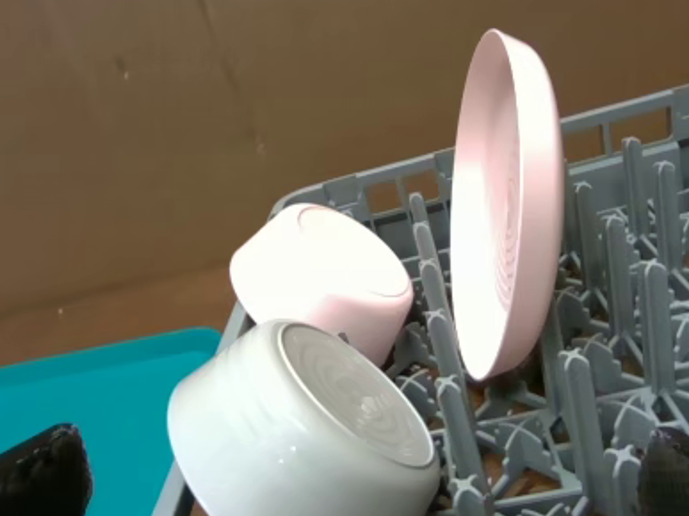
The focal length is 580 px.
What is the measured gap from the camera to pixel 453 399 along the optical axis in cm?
24.1

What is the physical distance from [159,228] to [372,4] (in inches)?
13.08

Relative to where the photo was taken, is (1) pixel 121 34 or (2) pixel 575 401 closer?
(2) pixel 575 401

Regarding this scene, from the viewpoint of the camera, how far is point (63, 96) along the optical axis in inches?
23.16

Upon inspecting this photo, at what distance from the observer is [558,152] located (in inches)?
9.08

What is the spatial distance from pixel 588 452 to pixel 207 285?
0.457 m

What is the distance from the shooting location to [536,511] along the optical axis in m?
0.271

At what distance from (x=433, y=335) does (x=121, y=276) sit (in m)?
0.500

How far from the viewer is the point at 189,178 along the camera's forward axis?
620mm

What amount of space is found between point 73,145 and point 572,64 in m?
0.509

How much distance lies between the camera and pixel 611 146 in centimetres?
44.8

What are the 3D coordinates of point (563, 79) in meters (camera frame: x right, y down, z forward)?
(0.209, -0.171, 0.539)

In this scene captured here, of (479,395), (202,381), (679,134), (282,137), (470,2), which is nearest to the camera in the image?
(202,381)

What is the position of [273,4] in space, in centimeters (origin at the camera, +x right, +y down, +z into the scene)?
(-6.6, -23.5, 53.0)

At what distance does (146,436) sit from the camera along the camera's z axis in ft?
1.383

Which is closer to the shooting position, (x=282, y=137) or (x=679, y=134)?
(x=679, y=134)

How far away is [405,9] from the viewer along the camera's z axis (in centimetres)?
52.3

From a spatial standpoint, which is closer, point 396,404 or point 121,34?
point 396,404

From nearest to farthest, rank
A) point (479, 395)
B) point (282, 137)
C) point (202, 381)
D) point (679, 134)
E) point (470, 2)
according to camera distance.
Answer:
point (202, 381)
point (479, 395)
point (679, 134)
point (470, 2)
point (282, 137)

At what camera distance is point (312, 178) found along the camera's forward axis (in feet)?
1.993

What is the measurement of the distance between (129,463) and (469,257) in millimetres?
269

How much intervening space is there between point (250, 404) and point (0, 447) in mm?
365

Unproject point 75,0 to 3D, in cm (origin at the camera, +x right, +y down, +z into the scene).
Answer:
(-25.3, -24.3, 54.3)
